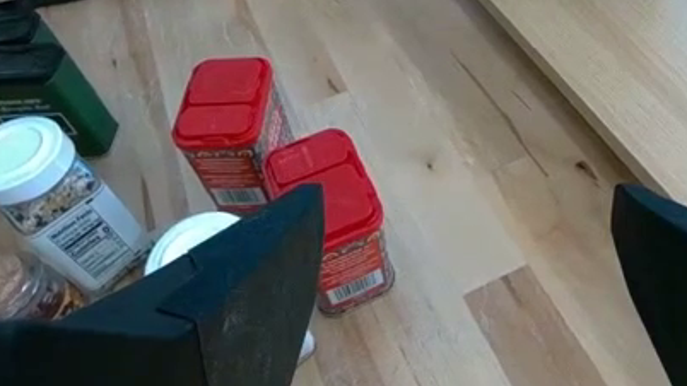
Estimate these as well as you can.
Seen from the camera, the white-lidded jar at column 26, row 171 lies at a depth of 9.9 in.
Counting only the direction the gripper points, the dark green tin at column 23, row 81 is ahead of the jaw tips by 8.7 in.
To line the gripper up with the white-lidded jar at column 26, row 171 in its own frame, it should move 7.5 in to the left and 2.3 in down.
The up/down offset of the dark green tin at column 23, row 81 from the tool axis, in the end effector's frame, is 1.7 in down.
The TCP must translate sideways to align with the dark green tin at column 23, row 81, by 9.9 in to the left.
